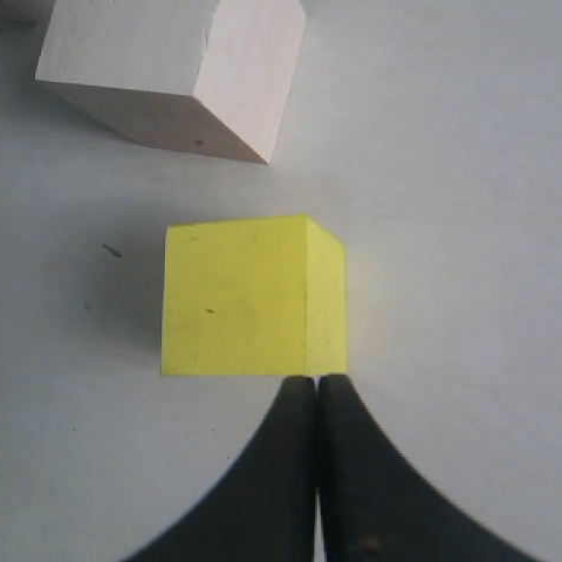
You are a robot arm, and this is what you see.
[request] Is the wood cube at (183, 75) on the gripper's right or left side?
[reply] Confirmed: left.
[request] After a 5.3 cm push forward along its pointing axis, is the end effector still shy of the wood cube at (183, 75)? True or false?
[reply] True
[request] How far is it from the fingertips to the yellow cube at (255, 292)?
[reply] Something like 10.3 cm.
